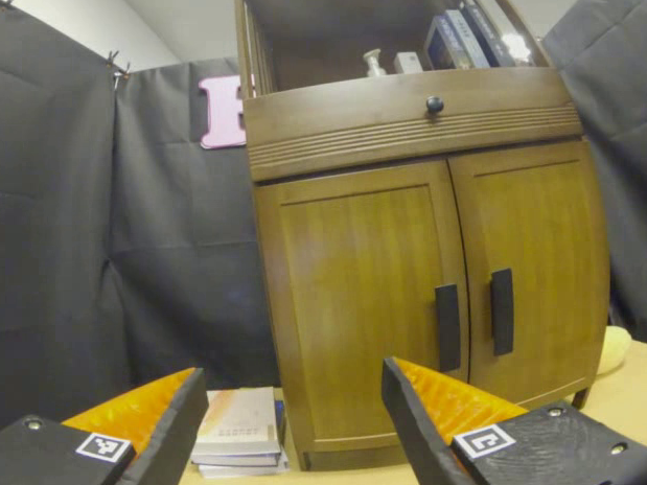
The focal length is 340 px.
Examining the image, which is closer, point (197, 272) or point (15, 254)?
point (15, 254)

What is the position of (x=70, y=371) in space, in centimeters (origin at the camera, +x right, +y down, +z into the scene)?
(-32.5, 21.3, 32.2)

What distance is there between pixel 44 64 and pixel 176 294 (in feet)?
1.692

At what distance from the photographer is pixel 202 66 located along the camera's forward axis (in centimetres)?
46.8

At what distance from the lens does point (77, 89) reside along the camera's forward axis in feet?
1.365

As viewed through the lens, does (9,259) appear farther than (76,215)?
No

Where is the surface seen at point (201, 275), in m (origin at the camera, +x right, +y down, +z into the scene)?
(-0.171, 0.056, 0.449)

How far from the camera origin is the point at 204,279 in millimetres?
450

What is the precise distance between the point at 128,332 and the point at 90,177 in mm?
264

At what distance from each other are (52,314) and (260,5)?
50.4cm

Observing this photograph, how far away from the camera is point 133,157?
426mm

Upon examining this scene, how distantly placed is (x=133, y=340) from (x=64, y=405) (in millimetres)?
157

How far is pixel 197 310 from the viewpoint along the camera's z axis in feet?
1.467

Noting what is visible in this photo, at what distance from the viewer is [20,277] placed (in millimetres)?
289

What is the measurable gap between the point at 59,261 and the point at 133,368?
0.199 meters

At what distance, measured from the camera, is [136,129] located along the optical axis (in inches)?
17.02

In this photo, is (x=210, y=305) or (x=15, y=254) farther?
(x=210, y=305)

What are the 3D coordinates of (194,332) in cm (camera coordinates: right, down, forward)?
(-18.2, 15.4, 44.6)

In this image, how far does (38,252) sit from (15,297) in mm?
81

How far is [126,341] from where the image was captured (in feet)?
1.281

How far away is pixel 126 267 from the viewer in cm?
41.5
